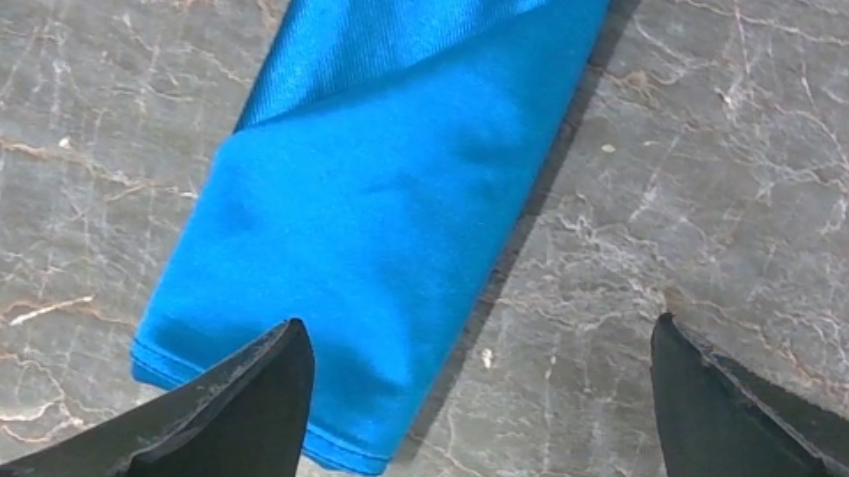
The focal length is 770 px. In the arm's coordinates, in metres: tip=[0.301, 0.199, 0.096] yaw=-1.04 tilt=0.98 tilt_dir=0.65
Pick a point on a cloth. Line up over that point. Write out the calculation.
Cloth: at (374, 170)
Going straight down, the gripper lands at: (531, 330)
Offset right in the image ≈ -0.042 m
Offset up in the image ≈ 0.047 m
Image right, in the arm's axes = (cos(yaw), sin(yaw)) = (cos(-1.04), sin(-1.04)) = (0.506, -0.862)
Image up, in the arm's axes = (-sin(yaw), cos(yaw)) = (0.862, 0.506)
Move = offset right × image right + offset up × image up = -0.042 × (0.506, -0.862) + 0.047 × (0.862, 0.506) = (0.019, 0.060) m
Goal = tip + move = (0.301, 0.199) + (0.019, 0.060) = (0.320, 0.259) m
Length of the move = √(0.019² + 0.060²) = 0.063 m
Lined up to begin with (within 0.02 m)? 0.063 ≥ 0.02, so no
